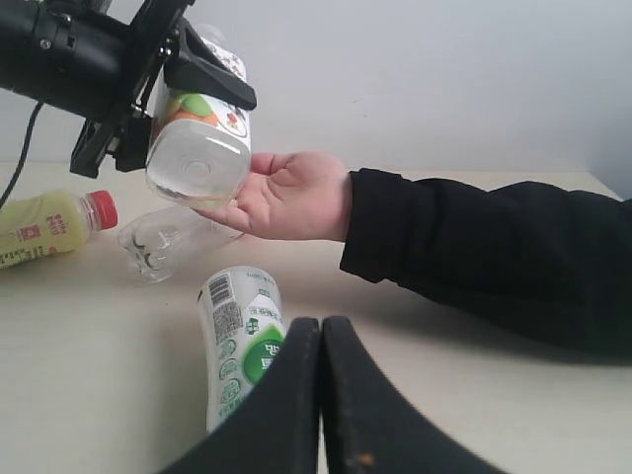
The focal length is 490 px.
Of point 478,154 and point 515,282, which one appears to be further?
point 478,154

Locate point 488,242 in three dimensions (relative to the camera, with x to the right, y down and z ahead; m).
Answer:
(0.119, 0.016, 0.335)

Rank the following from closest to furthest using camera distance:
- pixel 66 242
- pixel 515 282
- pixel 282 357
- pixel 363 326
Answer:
1. pixel 282 357
2. pixel 515 282
3. pixel 363 326
4. pixel 66 242

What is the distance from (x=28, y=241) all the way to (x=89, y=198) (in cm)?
7.2

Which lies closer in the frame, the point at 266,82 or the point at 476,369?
the point at 476,369

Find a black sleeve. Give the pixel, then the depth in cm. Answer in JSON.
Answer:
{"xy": [474, 247], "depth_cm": 33.6}

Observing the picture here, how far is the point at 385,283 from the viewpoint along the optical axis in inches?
18.39

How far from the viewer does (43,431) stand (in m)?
0.315

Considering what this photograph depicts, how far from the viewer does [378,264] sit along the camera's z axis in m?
0.352

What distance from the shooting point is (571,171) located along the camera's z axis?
2.396ft

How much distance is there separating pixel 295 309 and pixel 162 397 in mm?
132

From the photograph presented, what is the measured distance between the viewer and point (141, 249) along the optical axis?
16.95 inches

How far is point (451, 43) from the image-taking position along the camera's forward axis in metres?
0.617

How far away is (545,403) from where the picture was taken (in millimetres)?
353

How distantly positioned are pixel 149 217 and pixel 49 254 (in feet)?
0.376

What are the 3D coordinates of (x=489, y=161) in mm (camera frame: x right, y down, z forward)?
(255, -83, 714)

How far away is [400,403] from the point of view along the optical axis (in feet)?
0.260

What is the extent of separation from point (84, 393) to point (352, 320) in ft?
0.689
